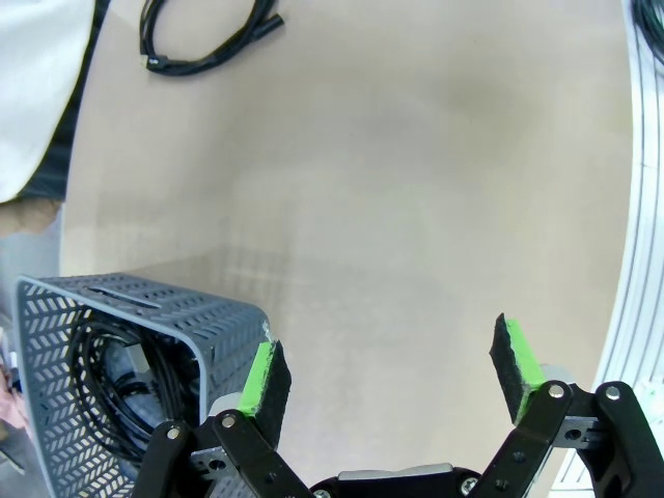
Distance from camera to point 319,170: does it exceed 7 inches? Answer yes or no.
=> yes
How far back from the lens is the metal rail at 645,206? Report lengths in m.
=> 0.365 metres
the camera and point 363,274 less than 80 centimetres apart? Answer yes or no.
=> yes
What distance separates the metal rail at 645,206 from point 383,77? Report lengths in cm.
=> 38.1 centimetres
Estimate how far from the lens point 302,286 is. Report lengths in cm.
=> 32.2 centimetres
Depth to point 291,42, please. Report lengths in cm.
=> 30.7 centimetres
